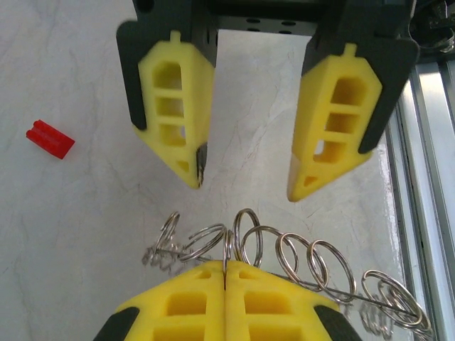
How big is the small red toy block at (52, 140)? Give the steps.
Physical size ≈ 6.2 cm
Endpoints: (32, 128), (68, 151)
Size in pixels = sqrt((68 - 32)^2 + (151 - 128)^2) = 43 px
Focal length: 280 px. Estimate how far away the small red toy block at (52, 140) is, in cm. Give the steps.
Distance = focal length * physical size / size in pixels = 280 * 6.2 / 43 = 40.4 cm
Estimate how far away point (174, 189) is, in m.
0.33
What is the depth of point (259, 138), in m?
0.32
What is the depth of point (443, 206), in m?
0.26
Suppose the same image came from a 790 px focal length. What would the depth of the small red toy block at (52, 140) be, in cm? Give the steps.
Distance = focal length * physical size / size in pixels = 790 * 6.2 / 43 = 113.9 cm
